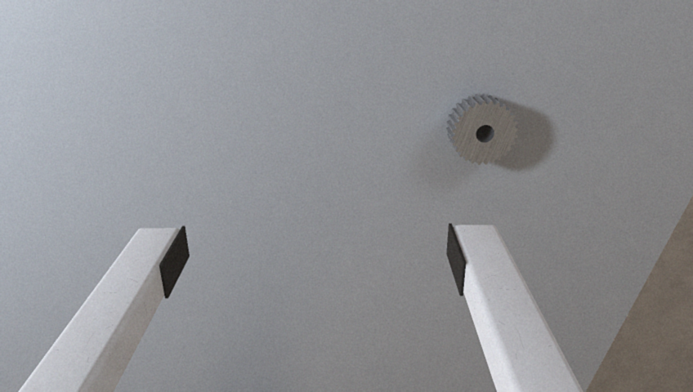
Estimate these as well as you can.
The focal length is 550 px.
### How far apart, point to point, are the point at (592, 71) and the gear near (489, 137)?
8.5 centimeters

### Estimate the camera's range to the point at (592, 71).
37.8 centimeters

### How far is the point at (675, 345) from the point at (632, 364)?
12.5 centimeters

